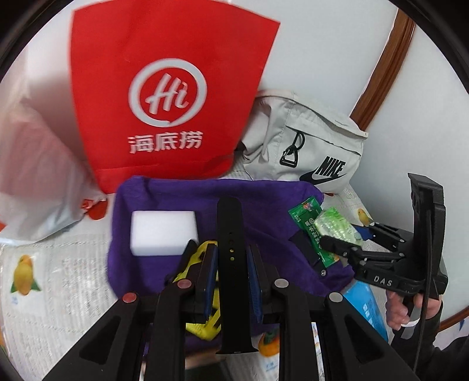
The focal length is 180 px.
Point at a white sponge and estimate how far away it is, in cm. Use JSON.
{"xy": [163, 231], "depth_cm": 19.9}
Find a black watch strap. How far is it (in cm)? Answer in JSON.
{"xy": [233, 264], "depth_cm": 11.9}
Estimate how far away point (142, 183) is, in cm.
21.4
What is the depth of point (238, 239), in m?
0.13
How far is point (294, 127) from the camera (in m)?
0.27
